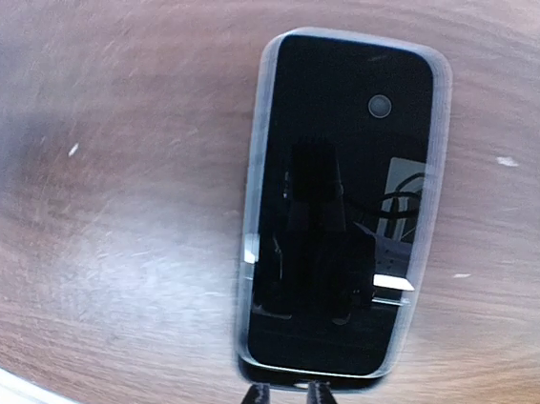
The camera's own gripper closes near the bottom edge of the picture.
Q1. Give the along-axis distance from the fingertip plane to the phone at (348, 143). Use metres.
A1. About 0.077 metres.

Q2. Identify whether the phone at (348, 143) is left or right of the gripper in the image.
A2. Confirmed: right.

